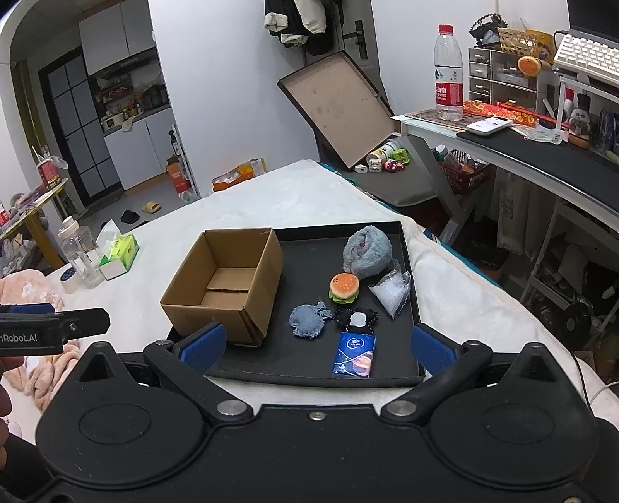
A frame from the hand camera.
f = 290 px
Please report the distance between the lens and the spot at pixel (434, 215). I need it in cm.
85.6 cm or so.

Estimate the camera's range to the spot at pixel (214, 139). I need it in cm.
Maybe 168.3 cm.

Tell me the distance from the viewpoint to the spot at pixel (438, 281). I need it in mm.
It's 495 mm away.

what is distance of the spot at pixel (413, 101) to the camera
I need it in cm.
I'd say 104.0 cm.

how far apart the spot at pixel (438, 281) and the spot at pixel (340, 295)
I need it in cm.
That's roughly 18.6 cm.

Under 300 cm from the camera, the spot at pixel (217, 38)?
yes

